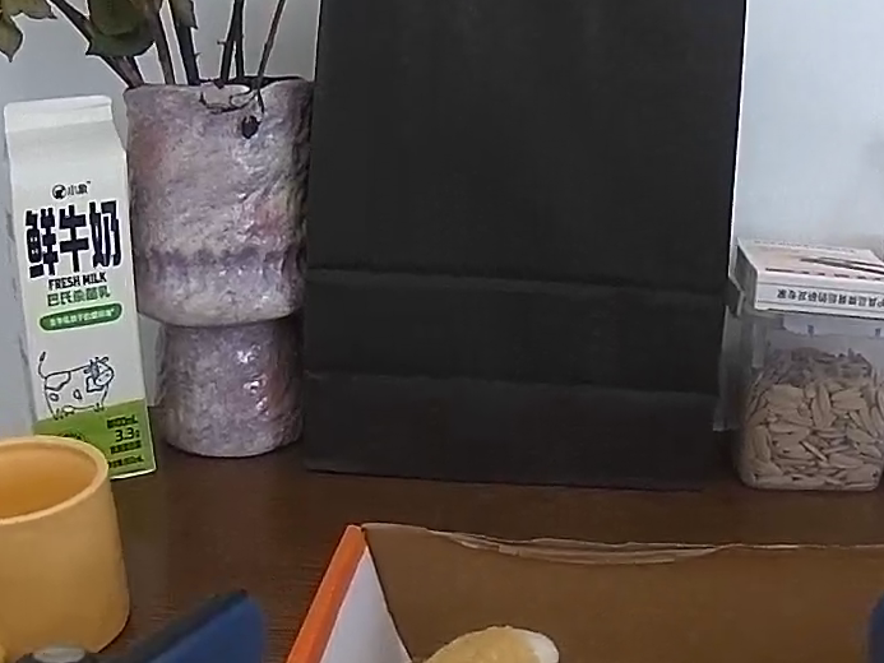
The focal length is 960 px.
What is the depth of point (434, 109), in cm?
53.9
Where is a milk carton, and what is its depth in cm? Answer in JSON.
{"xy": [66, 163], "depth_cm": 48.5}
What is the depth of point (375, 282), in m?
0.563
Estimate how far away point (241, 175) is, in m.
0.535
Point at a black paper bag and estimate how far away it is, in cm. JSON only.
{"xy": [521, 117], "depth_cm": 54.0}
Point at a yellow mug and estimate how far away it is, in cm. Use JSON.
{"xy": [24, 571], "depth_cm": 34.2}
